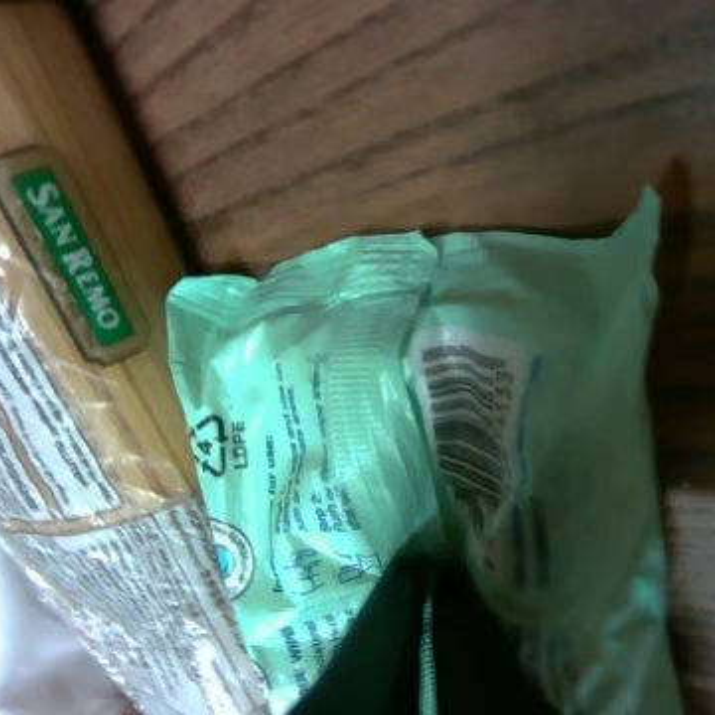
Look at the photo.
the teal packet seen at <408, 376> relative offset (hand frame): 0.2 centimetres to the left, 3.7 centimetres up, 0.4 centimetres back
